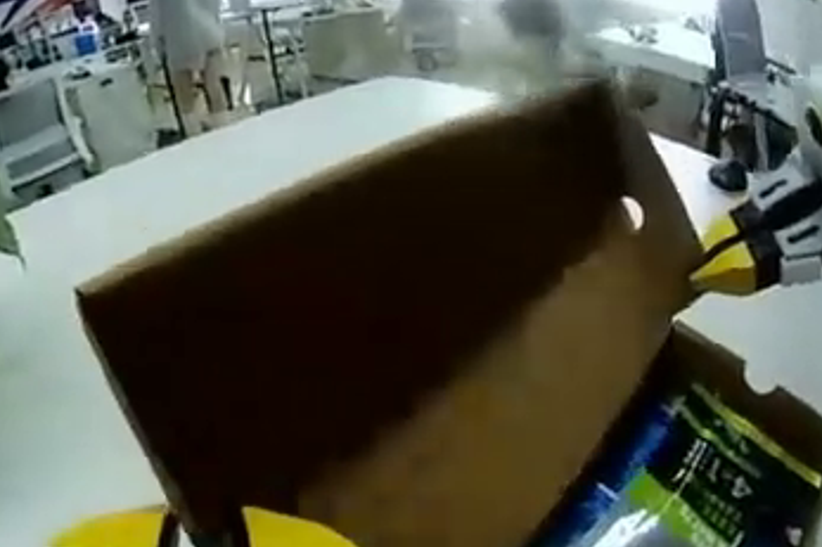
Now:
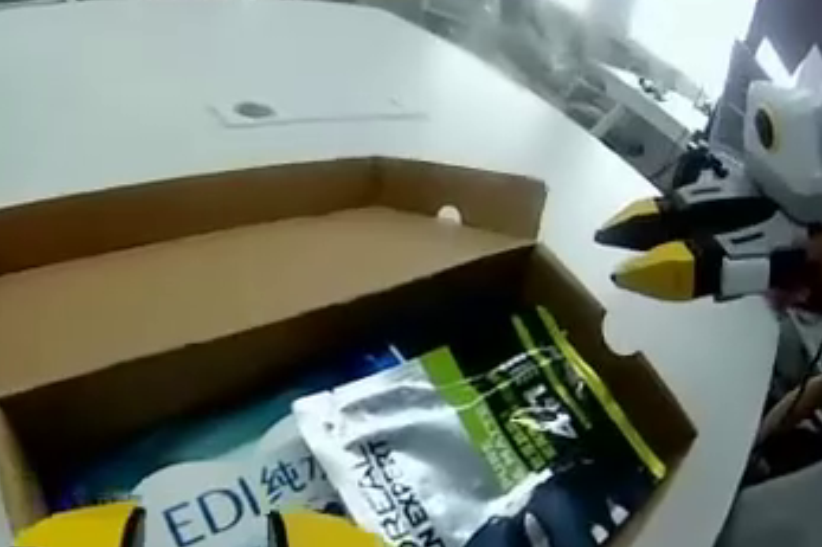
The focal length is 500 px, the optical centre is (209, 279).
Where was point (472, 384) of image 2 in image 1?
[669, 490]
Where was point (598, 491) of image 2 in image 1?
[778, 526]
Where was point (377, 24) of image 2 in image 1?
[398, 101]
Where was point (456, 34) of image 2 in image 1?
[444, 60]
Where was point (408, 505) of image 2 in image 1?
out of view
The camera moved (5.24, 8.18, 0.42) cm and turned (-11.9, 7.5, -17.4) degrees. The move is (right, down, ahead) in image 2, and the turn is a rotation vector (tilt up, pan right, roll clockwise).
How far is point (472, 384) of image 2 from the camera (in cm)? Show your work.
Same point in image 1: (669, 490)
Lens distortion: too large to triangulate
Estimated depth ≈ 19.4 cm
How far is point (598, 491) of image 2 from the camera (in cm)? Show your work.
Same point in image 1: (778, 526)
Lens distortion: too large to triangulate
Estimated depth ≈ 15.0 cm
